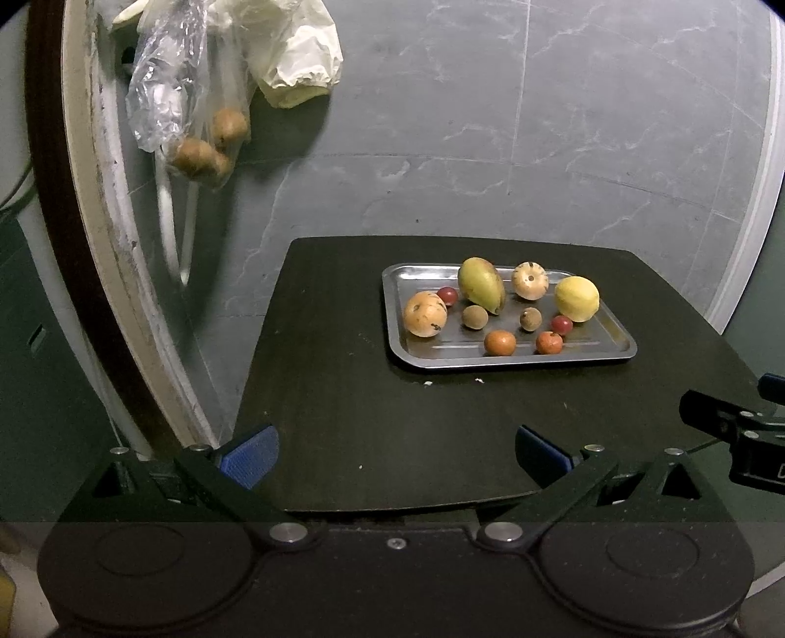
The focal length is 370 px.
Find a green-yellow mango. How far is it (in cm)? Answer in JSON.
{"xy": [481, 285], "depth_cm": 39.7}
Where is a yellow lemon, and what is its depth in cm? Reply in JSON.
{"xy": [577, 298], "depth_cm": 39.2}
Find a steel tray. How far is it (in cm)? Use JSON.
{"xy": [614, 351], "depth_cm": 38.0}
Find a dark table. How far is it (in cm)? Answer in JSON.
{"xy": [373, 417], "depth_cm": 28.9}
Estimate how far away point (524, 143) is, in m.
0.500
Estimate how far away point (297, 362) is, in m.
0.334
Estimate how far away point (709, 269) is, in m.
0.694
